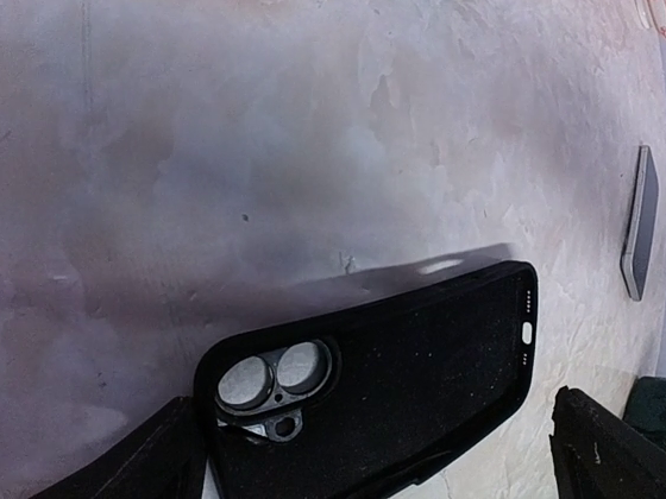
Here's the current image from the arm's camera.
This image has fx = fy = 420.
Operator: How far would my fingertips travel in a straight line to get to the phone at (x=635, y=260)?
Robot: 0.310 metres.
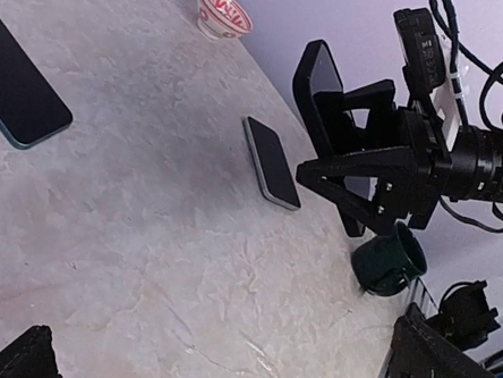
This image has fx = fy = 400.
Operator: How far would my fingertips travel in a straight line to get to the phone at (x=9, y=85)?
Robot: 0.301 metres.
